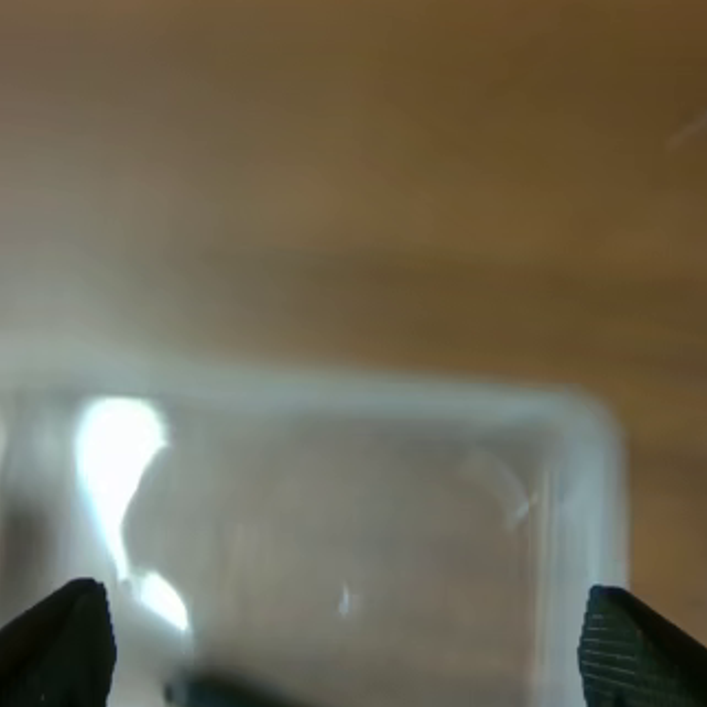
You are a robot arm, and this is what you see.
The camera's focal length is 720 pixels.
Query: Would you need to slide right to line up with the container at (589,487)?
Result: Yep
Query: How far must I push the gripper forward so the fingertips line up with the container at (589,487)?
Result: 197mm
